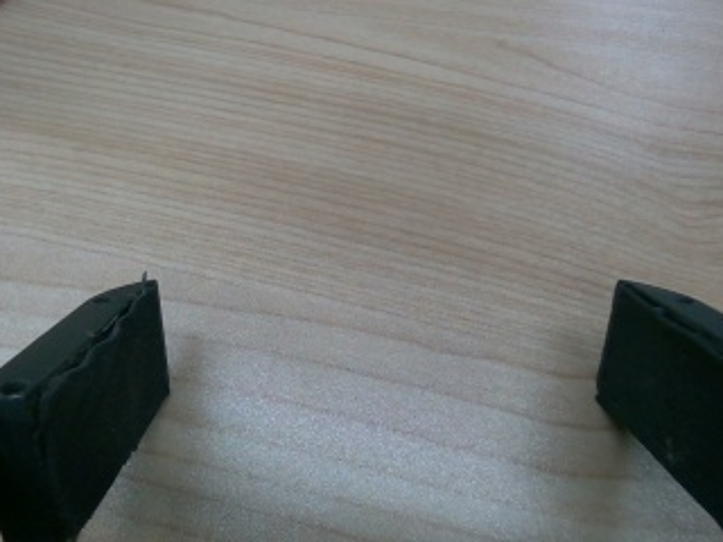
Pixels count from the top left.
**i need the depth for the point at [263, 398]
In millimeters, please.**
97mm

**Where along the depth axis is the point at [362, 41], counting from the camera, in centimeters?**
14.6cm

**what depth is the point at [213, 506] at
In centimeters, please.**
8.8cm

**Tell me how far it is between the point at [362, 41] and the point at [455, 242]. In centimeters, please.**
7.3cm

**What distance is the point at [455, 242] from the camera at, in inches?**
4.5in

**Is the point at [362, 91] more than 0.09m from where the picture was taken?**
yes

